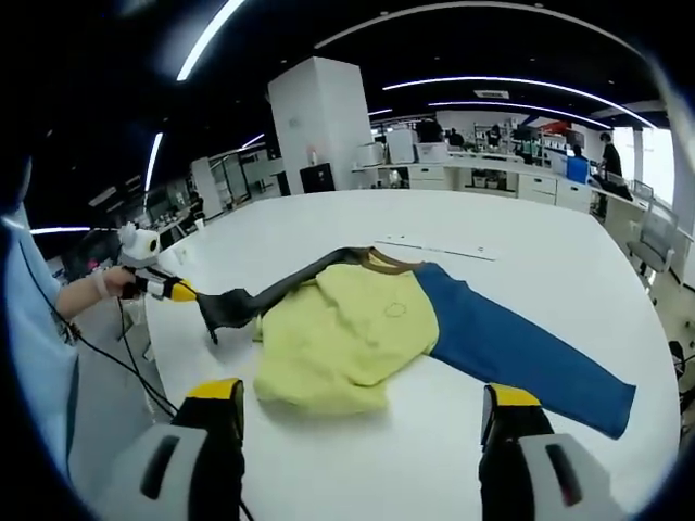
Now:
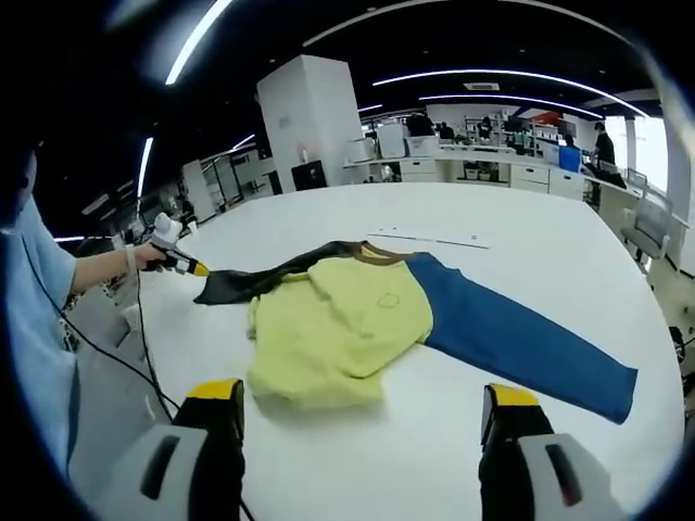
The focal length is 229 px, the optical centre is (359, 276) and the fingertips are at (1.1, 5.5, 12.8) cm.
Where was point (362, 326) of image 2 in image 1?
[368, 334]
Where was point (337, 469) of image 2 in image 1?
[339, 474]
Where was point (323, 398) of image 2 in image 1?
[328, 405]
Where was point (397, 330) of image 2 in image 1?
[403, 340]
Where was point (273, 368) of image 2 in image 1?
[279, 373]
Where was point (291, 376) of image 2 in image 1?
[297, 381]
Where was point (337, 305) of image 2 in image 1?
[344, 312]
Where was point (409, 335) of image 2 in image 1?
[415, 346]
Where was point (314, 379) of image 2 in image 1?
[319, 386]
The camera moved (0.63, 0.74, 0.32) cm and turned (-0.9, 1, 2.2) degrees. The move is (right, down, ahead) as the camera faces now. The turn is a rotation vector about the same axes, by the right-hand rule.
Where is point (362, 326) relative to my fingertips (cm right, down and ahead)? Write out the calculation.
In image 1: (368, 334)
Lens distortion: small
Without the rotation = (368, 334) rotated by (0.9, -1, -2.2) degrees = (366, 330)
Shift in x = 366 - 362 = 4 px, too small to triangulate
Depth: about 30.2 cm
Right of the camera = (x - centre x) * depth / focal length = (362 - 359) * 30.2 / 229 = 0.4 cm
Down from the camera = (y - centre y) * depth / focal length = (326 - 276) * 30.2 / 229 = 6.6 cm
From the fingertips = (right, down, depth) - fingertips = (0.4, 6.6, 30.2) - (1.1, 5.5, 12.8) = (-0.7, 1.1, 17.4) cm
Between the fingers? no
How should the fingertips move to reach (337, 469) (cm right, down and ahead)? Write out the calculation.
In image 1: (339, 474)
Lens distortion: too large to triangulate
Depth: about 15.4 cm
Right of the camera: about -2.0 cm
Down from the camera: about 17.7 cm
From the fingertips = (right, down, depth) - fingertips = (-2.0, 17.7, 15.4) - (1.1, 5.5, 12.8) = (-3.1, 12.2, 2.6) cm
Between the fingers? no
